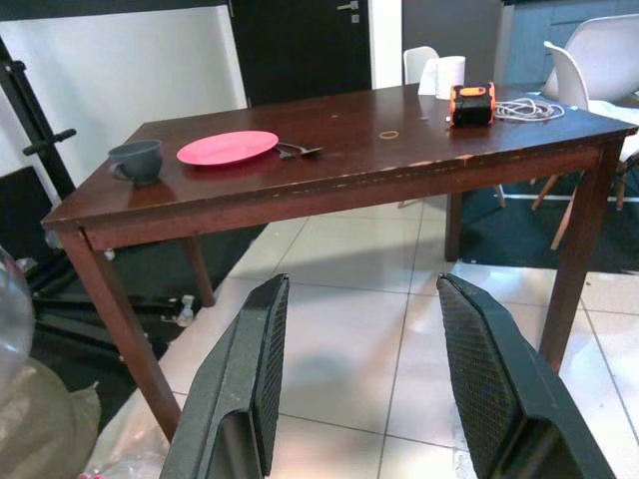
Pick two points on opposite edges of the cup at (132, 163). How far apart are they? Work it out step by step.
Real size ≈ 8.7 cm
Opposite edges: (110, 166), (162, 160)
Apparent size = √((162 − 110)² + (166 − 160)²) = 52 px
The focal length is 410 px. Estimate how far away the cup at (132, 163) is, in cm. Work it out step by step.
Distance = focal length × real size / apparent size = 410 × 8.7 / 52 = 68.6 cm
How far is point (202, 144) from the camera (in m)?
0.879
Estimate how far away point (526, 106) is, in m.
0.862
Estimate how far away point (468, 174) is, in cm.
68.5
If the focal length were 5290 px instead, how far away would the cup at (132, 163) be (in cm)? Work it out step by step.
Distance = focal length × real size / apparent size = 5290 × 8.7 / 52 = 885.1 cm
